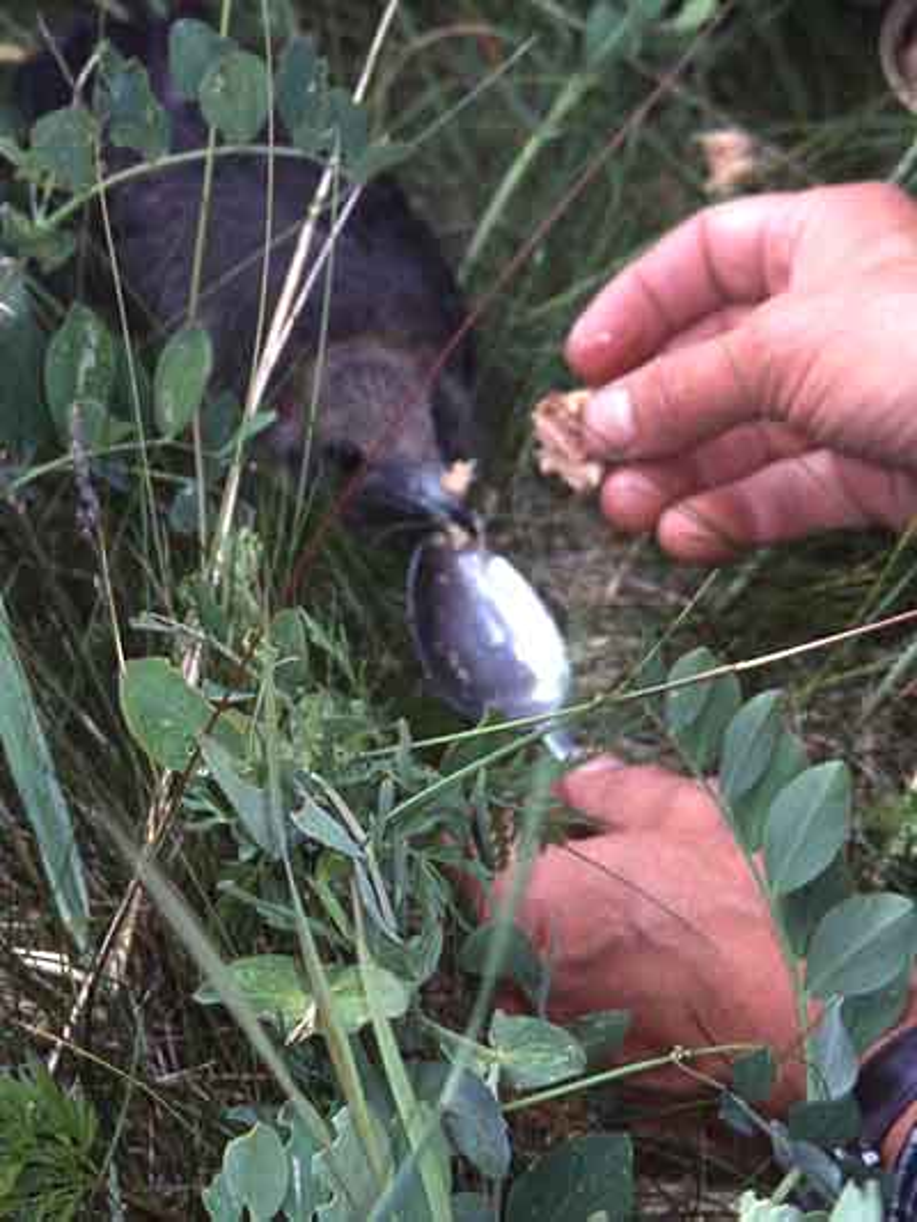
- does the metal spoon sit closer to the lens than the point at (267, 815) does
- no
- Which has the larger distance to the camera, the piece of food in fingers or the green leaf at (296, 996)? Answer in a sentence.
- When the piece of food in fingers and the green leaf at (296, 996) are compared by camera distance, the farther is the piece of food in fingers.
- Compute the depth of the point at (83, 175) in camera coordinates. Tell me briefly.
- The point at (83, 175) sits 0.676 meters from the camera.
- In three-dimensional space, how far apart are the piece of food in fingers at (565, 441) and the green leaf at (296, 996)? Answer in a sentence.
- The straight-line distance between the piece of food in fingers at (565, 441) and the green leaf at (296, 996) is 0.298 meters.
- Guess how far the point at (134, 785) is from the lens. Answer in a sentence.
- The point at (134, 785) lies at roughly 0.667 meters from the camera.
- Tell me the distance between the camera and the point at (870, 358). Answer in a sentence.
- From where the picture was taken, the point at (870, 358) is about 0.702 meters away.
